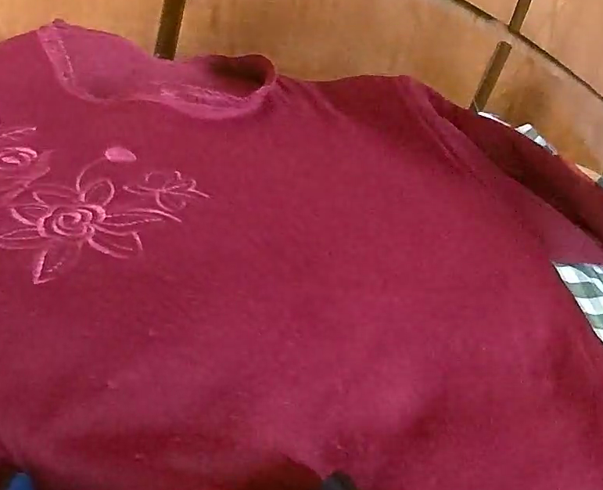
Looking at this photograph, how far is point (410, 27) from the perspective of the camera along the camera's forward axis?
48.2 cm

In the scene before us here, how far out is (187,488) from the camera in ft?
0.315

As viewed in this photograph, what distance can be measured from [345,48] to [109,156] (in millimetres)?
349

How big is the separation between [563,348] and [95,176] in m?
0.219

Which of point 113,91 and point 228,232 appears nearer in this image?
point 228,232

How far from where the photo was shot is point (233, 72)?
0.331 m

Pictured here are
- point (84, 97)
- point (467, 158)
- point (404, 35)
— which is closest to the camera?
point (84, 97)

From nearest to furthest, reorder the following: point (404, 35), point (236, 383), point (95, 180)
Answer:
point (236, 383)
point (95, 180)
point (404, 35)

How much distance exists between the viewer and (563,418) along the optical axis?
16.4 centimetres

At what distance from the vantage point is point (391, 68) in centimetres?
50.5

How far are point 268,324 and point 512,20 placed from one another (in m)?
0.564

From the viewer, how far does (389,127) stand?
1.065 feet

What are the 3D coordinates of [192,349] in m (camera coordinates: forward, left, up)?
(0.127, 0.030, -0.029)

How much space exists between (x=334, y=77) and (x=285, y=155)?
0.917 ft

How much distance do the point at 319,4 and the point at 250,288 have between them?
0.374 metres

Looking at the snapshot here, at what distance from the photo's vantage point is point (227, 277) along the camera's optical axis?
0.158 meters

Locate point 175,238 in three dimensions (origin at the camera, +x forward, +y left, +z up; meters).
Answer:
(0.165, 0.044, 0.003)

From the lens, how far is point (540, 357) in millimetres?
190

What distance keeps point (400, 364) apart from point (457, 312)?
0.049m

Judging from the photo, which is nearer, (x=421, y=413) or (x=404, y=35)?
(x=421, y=413)

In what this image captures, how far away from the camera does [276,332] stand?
14.5 centimetres

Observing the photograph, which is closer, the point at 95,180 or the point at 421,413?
the point at 421,413

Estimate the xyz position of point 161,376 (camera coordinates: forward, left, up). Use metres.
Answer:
(0.117, 0.036, -0.034)
